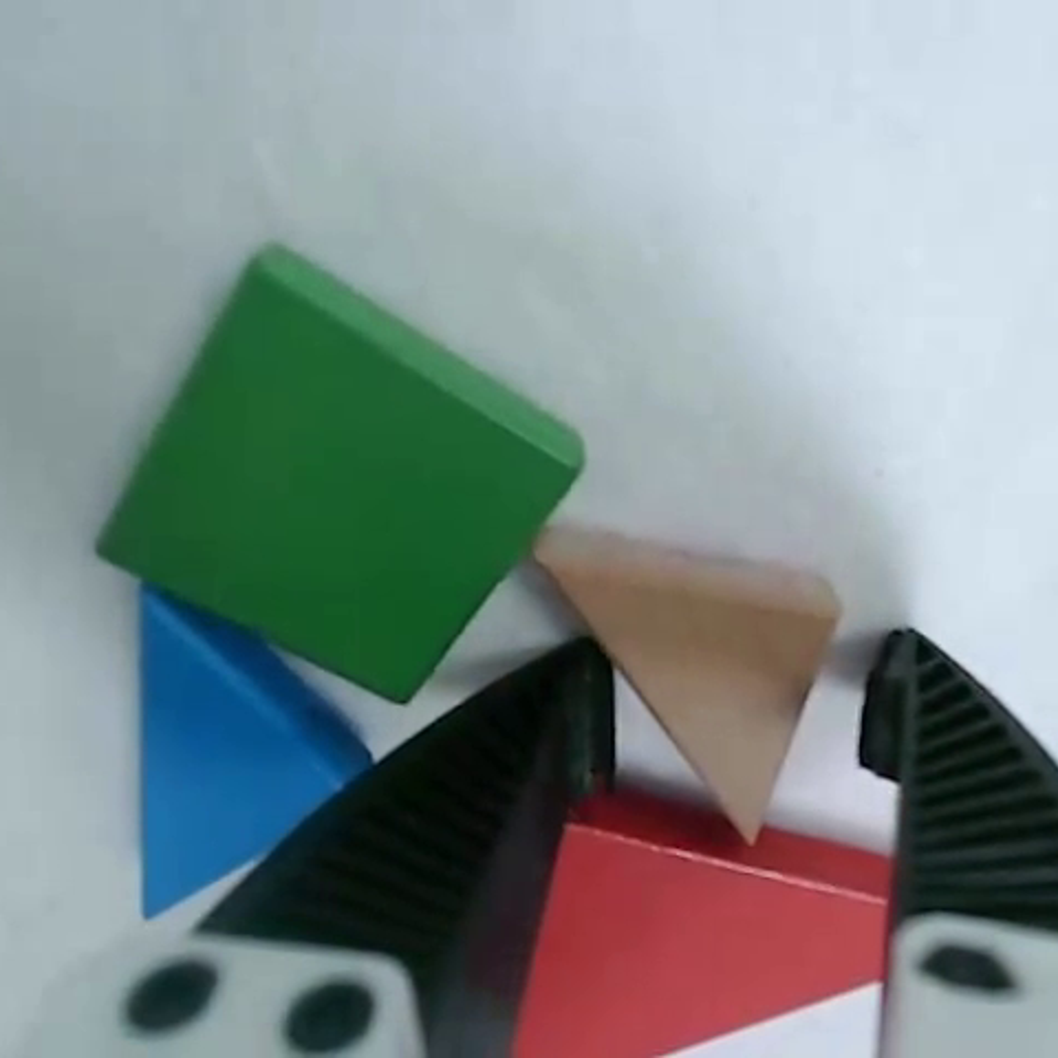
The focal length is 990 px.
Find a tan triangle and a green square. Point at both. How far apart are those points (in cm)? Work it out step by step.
Tan triangle: at (702, 653), depth ≈ 13.0 cm
Green square: at (333, 505), depth ≈ 11.7 cm
Offset in the image plane ≈ 4.8 cm
Depth offset = 13.0 - 11.7 = 1.3 cm
Straight-line distance = sqrt(offset in the image plane^2 + depth offset^2) = sqrt(4.8^2 + 1.3^2) = 5.0 cm
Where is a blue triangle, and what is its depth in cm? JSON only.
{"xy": [219, 743], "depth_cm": 13.3}
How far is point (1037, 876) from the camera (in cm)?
8.7
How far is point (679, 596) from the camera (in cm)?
12.6
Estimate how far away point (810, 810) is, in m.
0.152
